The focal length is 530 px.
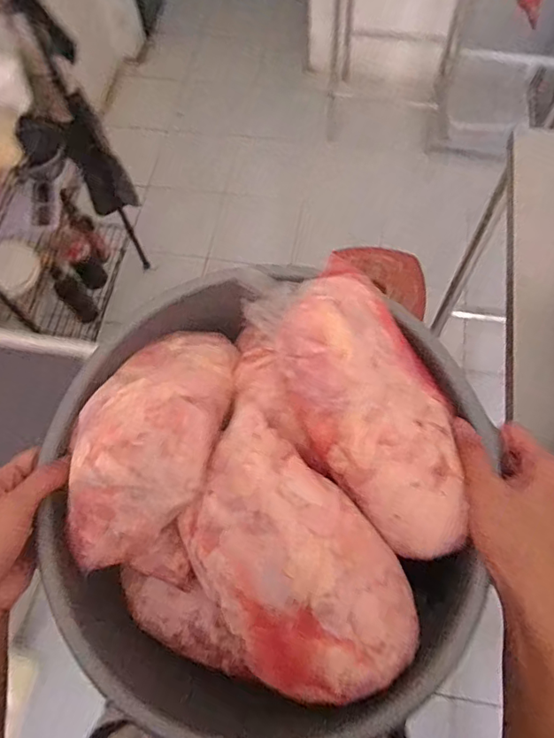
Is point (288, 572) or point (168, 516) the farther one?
point (168, 516)

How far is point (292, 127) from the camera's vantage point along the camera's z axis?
207.0 centimetres

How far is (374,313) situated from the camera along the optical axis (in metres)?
0.441

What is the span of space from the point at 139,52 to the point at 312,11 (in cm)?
80.3

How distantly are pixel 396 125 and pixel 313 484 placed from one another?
1976 millimetres

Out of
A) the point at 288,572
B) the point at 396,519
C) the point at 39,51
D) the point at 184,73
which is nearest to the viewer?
the point at 288,572

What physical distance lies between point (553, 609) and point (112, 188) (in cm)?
153.7

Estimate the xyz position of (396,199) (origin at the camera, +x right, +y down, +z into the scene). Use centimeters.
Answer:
(43.7, -61.7, 194.6)

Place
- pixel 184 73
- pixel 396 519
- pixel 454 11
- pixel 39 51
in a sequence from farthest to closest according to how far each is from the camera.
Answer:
pixel 184 73 > pixel 454 11 > pixel 39 51 > pixel 396 519

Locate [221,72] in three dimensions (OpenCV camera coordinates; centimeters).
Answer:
(-23.2, -124.3, 223.8)

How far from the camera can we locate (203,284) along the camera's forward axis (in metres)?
0.505

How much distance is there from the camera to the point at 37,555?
402mm

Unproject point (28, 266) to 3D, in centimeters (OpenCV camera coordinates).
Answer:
(-57.0, -23.5, 122.7)

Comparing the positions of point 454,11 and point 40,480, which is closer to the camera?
point 40,480

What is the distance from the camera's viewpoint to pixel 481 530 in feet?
1.258

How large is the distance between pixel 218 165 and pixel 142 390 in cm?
184.1

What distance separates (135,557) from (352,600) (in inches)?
7.09

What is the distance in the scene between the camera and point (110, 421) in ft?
1.295

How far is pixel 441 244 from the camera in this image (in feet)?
5.987

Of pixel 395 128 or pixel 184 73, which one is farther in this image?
pixel 184 73

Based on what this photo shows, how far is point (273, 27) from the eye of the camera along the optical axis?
7.335 feet

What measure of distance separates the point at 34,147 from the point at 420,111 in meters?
1.412

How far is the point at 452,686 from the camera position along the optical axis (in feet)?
2.626
